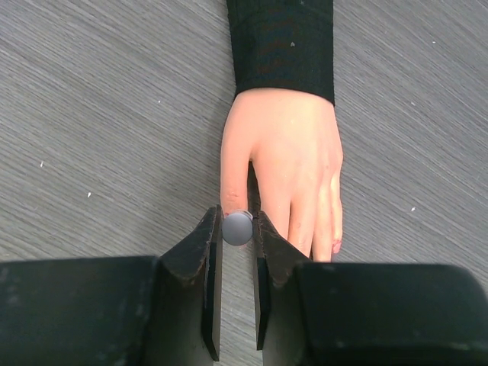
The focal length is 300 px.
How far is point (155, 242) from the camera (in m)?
0.20
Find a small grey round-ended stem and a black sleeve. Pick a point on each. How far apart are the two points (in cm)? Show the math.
Small grey round-ended stem: at (238, 224), depth ≈ 13.5 cm
Black sleeve: at (282, 38), depth ≈ 18.0 cm
Difference in the image plane ≈ 10.9 cm
Depth difference = 18.0 - 13.5 = 4.5 cm
Straight-line distance = √(difference in the image plane² + depth difference²) = √(10.9² + 4.5²) = 11.8 cm
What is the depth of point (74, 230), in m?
0.19
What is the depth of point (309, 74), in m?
0.18
